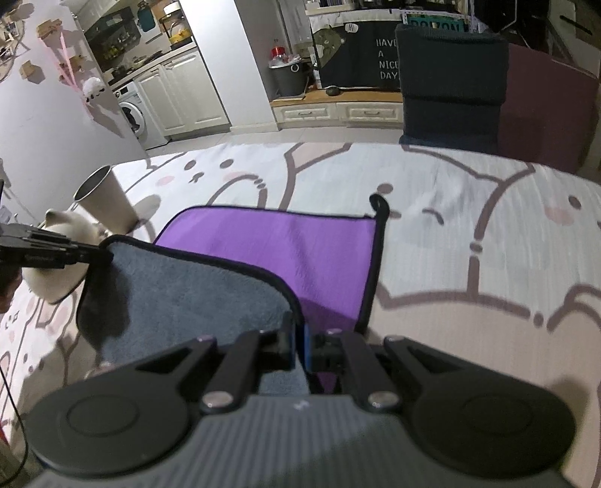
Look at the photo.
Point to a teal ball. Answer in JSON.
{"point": null}
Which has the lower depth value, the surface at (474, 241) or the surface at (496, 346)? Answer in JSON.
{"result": "surface at (496, 346)"}
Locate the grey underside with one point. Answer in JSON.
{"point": [180, 289]}
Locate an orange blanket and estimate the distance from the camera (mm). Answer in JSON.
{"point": null, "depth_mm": null}
